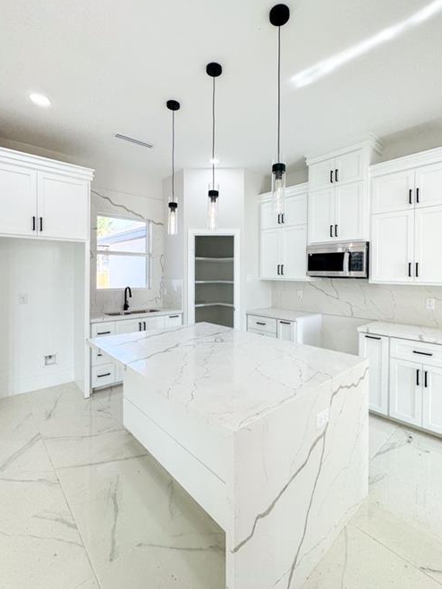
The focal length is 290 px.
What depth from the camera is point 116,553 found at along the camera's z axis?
5.25 feet

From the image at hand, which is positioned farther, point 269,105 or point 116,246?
point 116,246

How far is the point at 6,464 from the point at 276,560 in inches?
82.9

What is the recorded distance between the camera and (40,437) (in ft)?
8.74

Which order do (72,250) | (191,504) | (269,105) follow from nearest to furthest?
(191,504) < (269,105) < (72,250)

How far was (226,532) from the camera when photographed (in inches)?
44.8

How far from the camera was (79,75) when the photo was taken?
211 centimetres

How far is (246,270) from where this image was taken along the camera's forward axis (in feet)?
13.8

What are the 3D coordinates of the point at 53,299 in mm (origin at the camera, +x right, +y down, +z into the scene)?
(-2062, 49, 3693)

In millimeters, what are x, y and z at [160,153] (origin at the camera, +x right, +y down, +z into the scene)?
(-748, -1778, 3550)

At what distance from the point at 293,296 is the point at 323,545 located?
3.03 metres

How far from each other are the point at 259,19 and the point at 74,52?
4.07 feet

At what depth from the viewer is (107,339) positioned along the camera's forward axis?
7.57 ft

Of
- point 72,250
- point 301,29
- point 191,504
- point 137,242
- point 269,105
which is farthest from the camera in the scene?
point 137,242

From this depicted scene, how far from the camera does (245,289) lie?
4.23 metres

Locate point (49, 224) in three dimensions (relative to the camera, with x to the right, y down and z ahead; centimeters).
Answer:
(-179, -75, 308)

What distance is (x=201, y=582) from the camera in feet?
4.77

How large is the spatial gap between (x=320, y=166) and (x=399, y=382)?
2484 millimetres

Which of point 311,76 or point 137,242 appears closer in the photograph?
point 311,76

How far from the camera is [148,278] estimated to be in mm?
4552

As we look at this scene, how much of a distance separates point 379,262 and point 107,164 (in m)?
3.65

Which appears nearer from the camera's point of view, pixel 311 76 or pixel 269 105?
pixel 311 76

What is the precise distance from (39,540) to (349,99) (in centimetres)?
367
